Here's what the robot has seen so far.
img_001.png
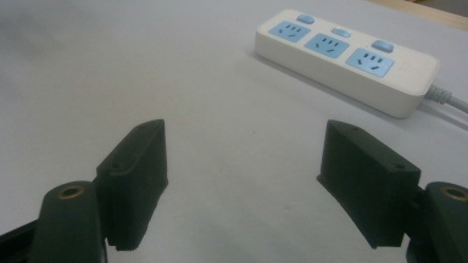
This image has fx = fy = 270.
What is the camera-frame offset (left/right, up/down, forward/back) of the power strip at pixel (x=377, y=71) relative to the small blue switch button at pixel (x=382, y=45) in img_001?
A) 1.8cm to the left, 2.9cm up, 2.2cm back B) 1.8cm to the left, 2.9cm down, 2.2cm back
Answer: B
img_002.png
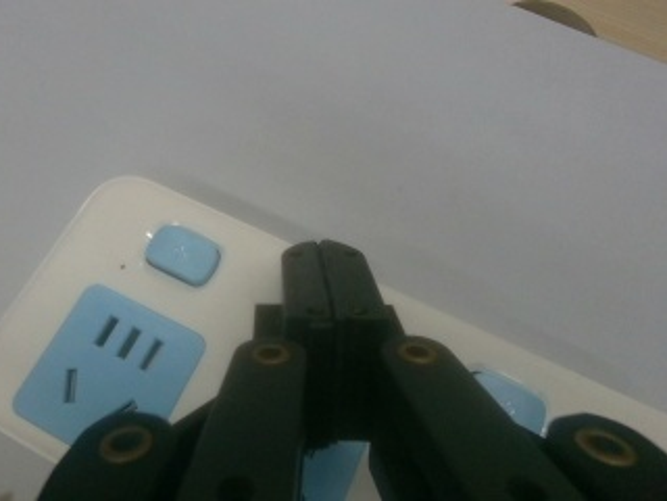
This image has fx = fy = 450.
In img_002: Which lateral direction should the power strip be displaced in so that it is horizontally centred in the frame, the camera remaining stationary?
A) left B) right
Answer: B
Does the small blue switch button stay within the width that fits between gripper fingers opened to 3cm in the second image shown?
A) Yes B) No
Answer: A
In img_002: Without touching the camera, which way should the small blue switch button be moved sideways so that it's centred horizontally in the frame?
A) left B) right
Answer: B
